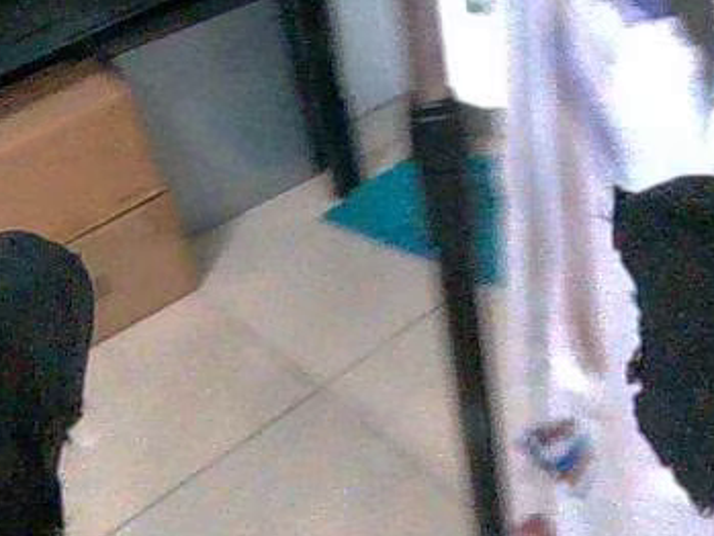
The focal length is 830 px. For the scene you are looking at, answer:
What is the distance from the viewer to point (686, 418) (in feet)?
0.304

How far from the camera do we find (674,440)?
9.5cm

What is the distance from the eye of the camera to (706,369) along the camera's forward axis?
0.090 meters

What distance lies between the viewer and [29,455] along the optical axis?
0.268ft

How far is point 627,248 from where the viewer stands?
0.105 m

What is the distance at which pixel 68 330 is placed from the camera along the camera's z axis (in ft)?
0.297

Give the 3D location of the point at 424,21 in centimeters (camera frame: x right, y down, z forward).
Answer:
(2.8, -10.4, 34.4)

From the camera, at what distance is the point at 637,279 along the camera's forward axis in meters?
0.104

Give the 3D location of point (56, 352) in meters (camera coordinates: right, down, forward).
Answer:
(-0.031, 0.009, 0.085)

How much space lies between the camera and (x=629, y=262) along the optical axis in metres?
0.105

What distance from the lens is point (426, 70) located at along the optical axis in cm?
35.5
